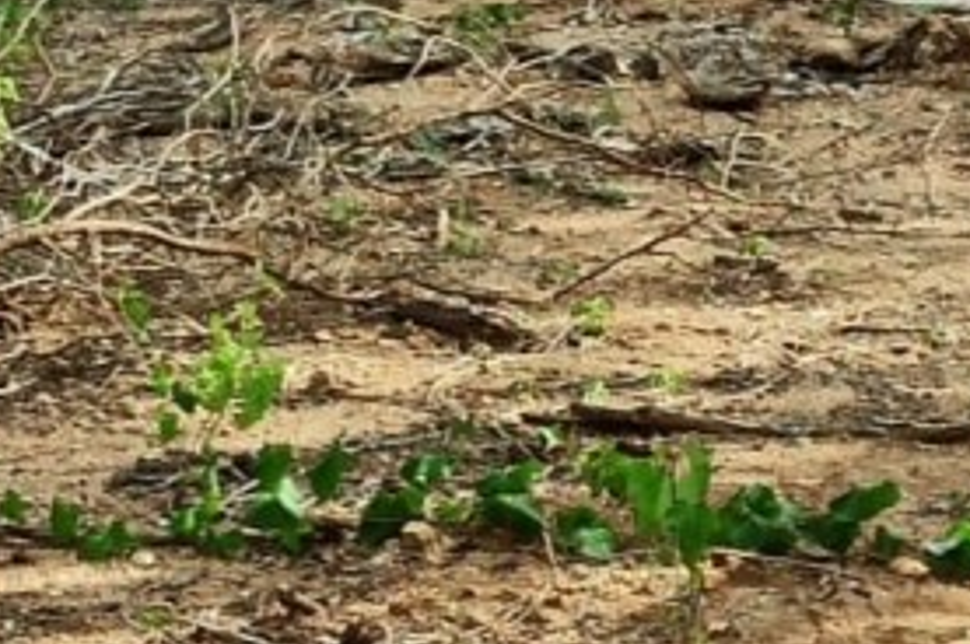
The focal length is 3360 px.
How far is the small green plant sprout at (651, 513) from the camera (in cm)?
443.8
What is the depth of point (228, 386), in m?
5.180
